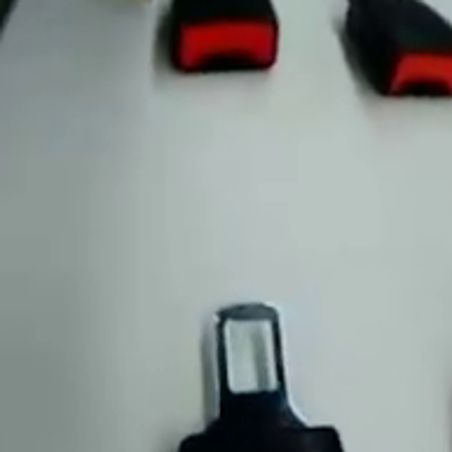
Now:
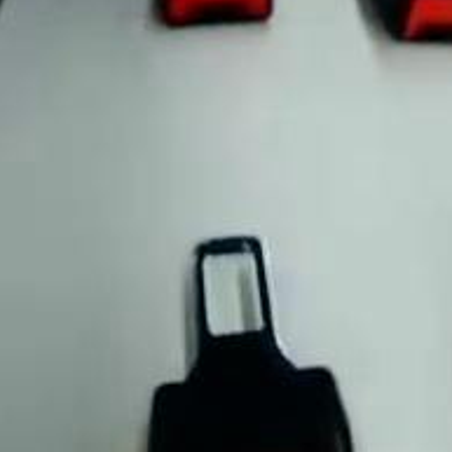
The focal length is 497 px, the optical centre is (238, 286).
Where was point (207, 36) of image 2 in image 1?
[210, 84]
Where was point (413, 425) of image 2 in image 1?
[403, 442]
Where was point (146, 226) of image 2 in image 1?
[160, 266]
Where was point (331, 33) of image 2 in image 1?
[321, 85]
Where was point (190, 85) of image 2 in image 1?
[194, 131]
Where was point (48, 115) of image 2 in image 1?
[57, 154]
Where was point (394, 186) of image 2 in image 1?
[381, 232]
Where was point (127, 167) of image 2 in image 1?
[139, 209]
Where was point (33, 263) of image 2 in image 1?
[53, 299]
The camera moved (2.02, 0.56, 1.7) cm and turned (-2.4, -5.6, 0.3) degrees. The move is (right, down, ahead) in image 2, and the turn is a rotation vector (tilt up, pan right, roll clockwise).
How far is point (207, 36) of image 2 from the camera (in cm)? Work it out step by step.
Same point in image 1: (210, 84)
Lens distortion: too large to triangulate
Estimated depth ≈ 20.4 cm
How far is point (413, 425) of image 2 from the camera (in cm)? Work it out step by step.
Same point in image 1: (403, 442)
Lens distortion: too large to triangulate
Estimated depth ≈ 13.6 cm
